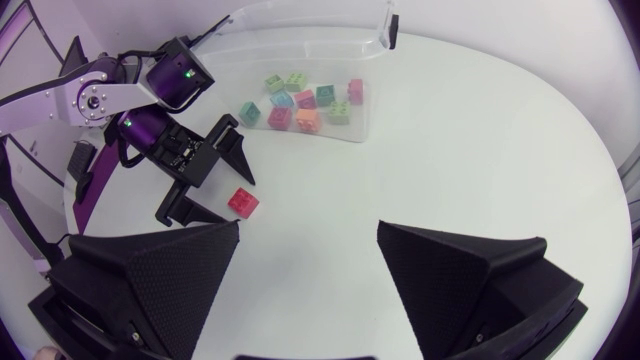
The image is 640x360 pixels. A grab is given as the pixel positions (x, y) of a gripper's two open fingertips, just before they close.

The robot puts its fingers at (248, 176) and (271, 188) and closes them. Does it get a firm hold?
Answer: No

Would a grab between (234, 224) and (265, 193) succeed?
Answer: Yes

